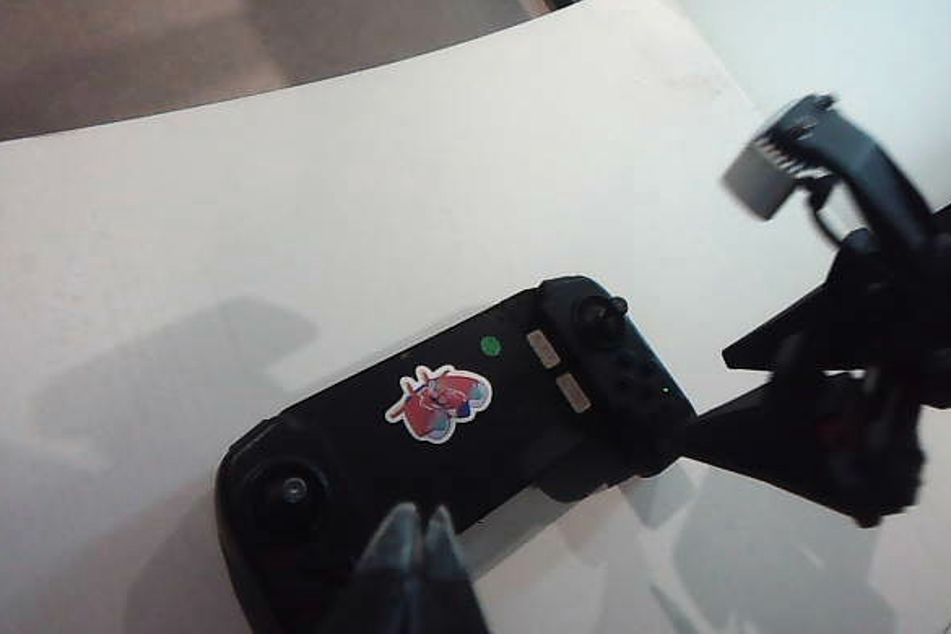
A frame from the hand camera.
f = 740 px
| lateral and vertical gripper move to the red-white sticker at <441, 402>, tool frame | Left by 15 mm, then down by 144 mm. |
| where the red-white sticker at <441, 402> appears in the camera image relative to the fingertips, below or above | Above. |
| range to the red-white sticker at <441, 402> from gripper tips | 240 mm. |
